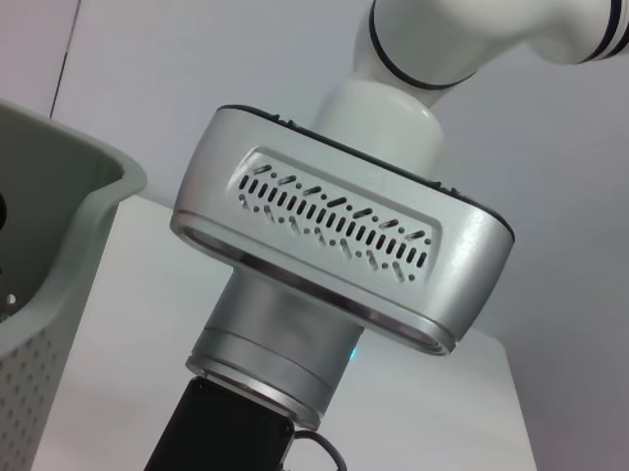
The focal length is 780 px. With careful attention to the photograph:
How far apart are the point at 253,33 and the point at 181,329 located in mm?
341

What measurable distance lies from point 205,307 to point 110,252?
110mm

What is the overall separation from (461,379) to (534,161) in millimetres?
245

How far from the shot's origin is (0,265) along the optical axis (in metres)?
0.36

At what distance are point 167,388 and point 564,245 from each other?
0.49 meters

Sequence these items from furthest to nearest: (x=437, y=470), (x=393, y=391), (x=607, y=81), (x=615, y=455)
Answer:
1. (x=615, y=455)
2. (x=607, y=81)
3. (x=393, y=391)
4. (x=437, y=470)

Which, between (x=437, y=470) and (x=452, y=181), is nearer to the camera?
(x=437, y=470)

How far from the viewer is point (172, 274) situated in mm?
712

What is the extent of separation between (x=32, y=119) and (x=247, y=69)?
19.43 inches

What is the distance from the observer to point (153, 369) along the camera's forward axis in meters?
0.55

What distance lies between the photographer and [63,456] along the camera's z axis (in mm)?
431

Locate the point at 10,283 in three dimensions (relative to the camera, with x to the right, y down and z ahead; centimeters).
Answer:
(-14.1, 2.2, 36.0)

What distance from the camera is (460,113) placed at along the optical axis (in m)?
0.81

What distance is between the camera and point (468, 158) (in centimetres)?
82.2

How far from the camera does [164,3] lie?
0.80 meters

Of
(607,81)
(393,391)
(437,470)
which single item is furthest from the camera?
(607,81)

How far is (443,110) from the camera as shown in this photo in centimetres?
80.7

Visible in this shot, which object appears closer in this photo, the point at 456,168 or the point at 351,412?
the point at 351,412

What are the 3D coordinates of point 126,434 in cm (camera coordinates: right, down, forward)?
(-11.4, 12.0, 46.9)

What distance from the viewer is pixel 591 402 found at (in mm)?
904

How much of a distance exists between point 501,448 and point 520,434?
4.5cm

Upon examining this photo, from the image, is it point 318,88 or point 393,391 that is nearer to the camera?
point 393,391

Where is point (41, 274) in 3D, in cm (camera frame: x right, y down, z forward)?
(-12.5, 1.8, 35.5)
